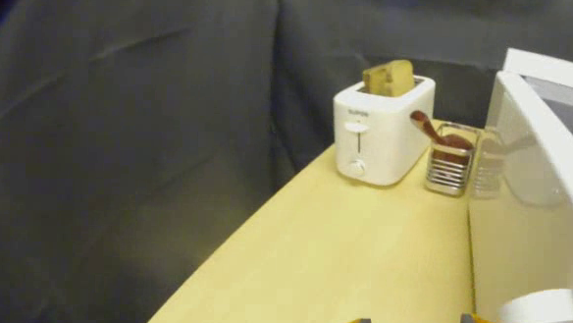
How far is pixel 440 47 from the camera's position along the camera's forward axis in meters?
0.706

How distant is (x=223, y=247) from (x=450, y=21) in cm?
77.0

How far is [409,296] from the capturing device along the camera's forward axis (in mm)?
332

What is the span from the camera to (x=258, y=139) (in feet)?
3.238

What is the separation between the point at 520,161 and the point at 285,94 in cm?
87.8

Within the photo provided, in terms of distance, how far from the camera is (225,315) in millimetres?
360

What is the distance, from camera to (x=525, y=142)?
19.6 cm

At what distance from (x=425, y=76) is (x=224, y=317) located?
78.2cm

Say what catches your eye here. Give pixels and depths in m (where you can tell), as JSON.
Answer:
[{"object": "white toaster", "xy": [379, 128], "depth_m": 0.489}, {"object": "wire utensil rack", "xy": [449, 162]}]

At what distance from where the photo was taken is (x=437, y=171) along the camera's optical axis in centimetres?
49.3

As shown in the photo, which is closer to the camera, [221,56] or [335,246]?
[335,246]

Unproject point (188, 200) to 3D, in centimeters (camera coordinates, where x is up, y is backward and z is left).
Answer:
(-10.7, -82.0, 27.2)

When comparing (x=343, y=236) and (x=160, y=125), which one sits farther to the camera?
(x=160, y=125)

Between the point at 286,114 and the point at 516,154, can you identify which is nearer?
the point at 516,154

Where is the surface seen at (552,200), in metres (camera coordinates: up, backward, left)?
(-0.024, -0.132, -0.152)

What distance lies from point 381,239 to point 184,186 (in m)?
0.556

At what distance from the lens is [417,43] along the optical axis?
2.401 ft

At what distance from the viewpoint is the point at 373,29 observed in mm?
774
